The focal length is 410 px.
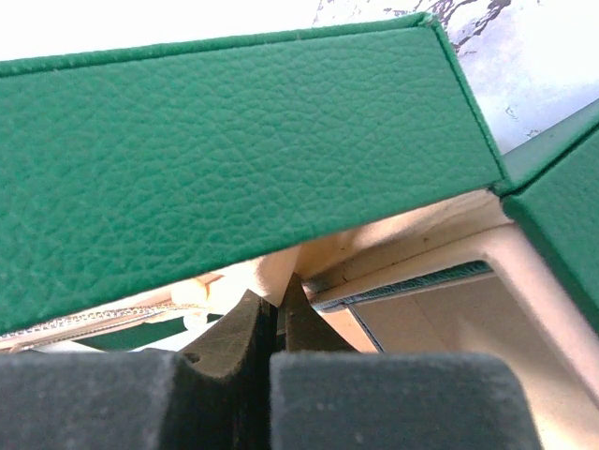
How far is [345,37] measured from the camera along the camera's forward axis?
0.239ft

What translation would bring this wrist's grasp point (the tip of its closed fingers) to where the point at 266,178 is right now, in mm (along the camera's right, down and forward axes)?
(1, -27, -83)

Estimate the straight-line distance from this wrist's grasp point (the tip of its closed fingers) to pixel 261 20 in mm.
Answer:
122

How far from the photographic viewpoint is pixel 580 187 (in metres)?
0.068

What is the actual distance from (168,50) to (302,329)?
60 millimetres

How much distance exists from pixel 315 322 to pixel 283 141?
4.5cm

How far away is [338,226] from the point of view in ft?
0.210

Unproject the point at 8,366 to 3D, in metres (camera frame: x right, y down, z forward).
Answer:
(-0.024, 0.012, 0.033)

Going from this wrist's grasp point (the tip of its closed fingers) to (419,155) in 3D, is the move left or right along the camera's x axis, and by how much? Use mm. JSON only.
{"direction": "right", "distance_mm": 27}

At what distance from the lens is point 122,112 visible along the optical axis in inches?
2.54

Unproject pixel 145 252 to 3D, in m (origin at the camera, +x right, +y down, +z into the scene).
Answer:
(-0.023, 0.004, 0.060)

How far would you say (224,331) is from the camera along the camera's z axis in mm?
88

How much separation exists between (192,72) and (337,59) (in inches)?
0.99

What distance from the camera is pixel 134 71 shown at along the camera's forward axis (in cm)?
6.6

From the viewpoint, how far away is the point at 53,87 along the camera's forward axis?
0.063m

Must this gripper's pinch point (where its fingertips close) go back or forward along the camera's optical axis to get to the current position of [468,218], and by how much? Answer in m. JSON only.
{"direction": "back", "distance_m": 0.077}

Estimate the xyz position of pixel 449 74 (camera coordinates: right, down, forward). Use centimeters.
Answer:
(2.8, -2.8, 7.5)

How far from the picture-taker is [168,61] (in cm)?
6.7

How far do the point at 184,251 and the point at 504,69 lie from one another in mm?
98

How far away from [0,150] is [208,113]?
32 millimetres

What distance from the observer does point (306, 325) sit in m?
0.090

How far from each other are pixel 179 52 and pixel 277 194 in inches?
1.16
